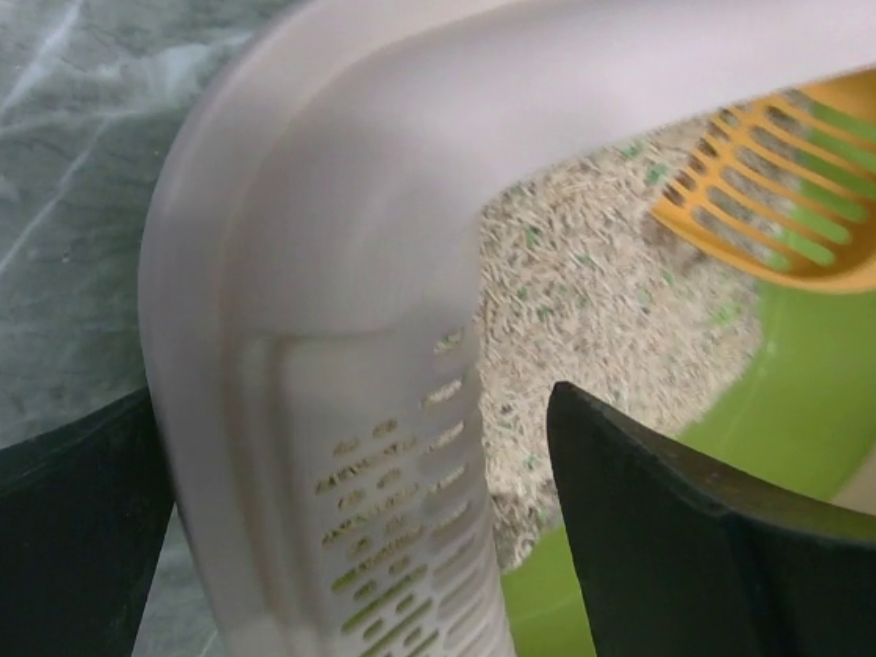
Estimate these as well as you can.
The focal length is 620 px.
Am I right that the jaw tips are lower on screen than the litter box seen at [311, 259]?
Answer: yes
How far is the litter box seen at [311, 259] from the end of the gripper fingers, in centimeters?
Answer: 5.7 cm
